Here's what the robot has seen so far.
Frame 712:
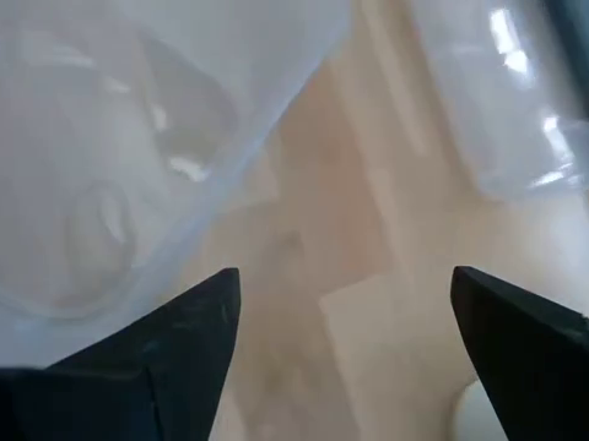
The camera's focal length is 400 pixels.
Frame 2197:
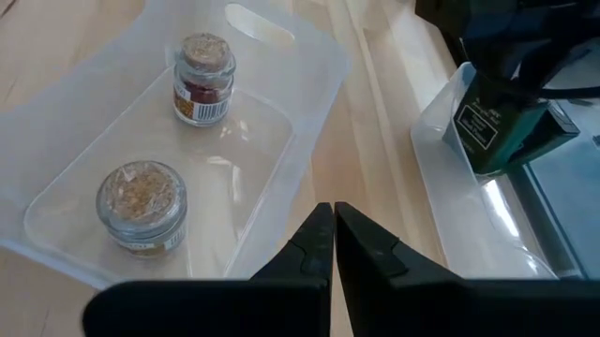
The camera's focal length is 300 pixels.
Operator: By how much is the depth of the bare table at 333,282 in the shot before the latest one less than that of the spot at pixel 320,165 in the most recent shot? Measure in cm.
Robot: 7.6 cm.
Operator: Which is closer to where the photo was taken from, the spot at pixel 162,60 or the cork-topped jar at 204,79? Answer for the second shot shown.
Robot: The cork-topped jar at 204,79.
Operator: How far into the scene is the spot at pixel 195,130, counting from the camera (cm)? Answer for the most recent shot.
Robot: 23.6 cm.
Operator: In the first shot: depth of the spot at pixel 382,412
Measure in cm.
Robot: 18.2 cm.
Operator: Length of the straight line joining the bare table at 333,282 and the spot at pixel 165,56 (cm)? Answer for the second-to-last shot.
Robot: 12.8 cm.
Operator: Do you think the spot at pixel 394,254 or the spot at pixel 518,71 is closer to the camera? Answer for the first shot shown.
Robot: The spot at pixel 394,254.
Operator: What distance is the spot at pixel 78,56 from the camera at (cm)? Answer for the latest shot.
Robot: 23.3 cm.
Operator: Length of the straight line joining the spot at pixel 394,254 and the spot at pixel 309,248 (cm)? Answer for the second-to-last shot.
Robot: 4.7 cm.
